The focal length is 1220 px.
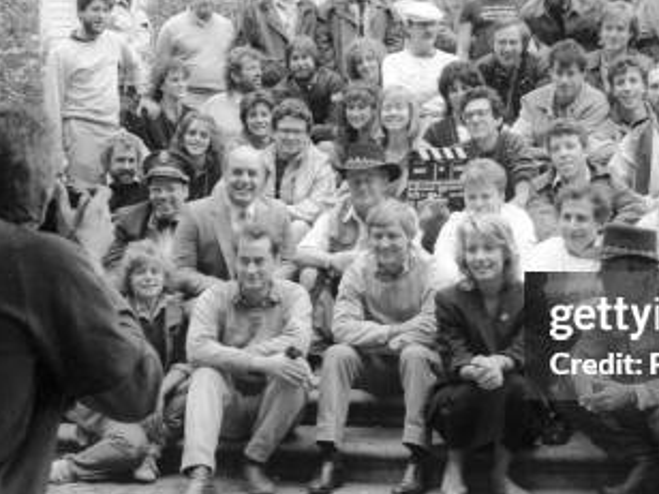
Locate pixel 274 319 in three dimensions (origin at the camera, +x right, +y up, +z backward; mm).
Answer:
(-291, -390, -6611)

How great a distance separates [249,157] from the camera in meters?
7.52

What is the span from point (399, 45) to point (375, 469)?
5.39 m

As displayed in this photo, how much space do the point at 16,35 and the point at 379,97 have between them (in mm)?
32247

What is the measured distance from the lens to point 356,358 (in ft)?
21.3

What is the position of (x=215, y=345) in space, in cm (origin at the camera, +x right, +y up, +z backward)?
(-59, -51, -643)

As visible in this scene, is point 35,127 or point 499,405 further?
point 499,405

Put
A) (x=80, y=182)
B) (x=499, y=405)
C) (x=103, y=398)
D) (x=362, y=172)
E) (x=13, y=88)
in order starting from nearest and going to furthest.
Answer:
1. (x=103, y=398)
2. (x=499, y=405)
3. (x=362, y=172)
4. (x=80, y=182)
5. (x=13, y=88)

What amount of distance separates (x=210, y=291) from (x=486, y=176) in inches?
67.6

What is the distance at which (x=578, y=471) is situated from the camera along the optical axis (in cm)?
615

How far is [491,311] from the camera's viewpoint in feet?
20.5

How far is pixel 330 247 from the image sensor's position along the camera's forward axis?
24.8 feet

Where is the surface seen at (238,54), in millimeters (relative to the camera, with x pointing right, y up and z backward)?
(-715, 1517, -9591)

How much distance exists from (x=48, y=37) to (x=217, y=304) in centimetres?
3812

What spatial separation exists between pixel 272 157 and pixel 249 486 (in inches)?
114

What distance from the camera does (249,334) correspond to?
6604 mm

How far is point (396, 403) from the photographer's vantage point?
22.5 feet

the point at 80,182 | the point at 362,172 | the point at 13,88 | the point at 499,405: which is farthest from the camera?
the point at 13,88

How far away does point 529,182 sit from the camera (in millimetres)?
7806

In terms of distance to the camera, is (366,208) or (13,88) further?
(13,88)

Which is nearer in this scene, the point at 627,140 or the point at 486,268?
the point at 486,268

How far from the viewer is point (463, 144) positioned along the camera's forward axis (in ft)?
26.3

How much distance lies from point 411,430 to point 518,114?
12.9 ft
